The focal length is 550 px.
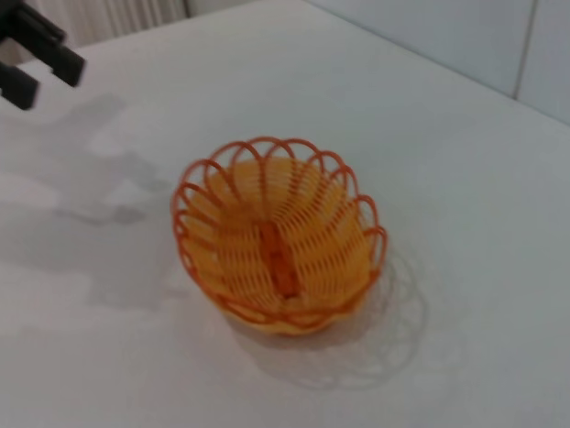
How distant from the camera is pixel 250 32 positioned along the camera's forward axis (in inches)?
28.27

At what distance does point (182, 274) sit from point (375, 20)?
0.442 metres

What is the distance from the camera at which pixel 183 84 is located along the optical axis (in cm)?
61.2

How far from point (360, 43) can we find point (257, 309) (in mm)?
467

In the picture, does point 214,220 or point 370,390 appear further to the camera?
point 214,220

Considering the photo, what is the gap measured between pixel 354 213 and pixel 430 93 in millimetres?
239

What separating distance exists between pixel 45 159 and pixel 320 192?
0.272m

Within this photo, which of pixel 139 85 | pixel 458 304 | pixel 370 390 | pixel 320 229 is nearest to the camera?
pixel 370 390

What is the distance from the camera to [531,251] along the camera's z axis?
362mm

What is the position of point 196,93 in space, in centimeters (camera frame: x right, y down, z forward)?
(-9.4, -12.9, 59.5)

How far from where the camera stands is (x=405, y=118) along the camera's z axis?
512 millimetres

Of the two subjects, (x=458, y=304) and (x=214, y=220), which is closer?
(x=458, y=304)

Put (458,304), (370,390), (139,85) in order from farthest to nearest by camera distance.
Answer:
(139,85), (458,304), (370,390)

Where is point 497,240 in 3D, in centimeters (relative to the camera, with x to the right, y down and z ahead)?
(14.2, 1.8, 37.3)

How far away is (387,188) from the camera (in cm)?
43.0

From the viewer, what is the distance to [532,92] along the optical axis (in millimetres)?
504

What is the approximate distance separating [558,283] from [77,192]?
1.200ft

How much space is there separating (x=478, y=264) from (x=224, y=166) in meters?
0.226

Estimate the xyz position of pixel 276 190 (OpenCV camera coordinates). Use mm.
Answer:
(-7, -18, 417)

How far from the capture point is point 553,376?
0.289m

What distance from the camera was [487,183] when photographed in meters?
0.423

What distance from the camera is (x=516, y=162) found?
44.2 centimetres

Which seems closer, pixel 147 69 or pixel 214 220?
pixel 214 220
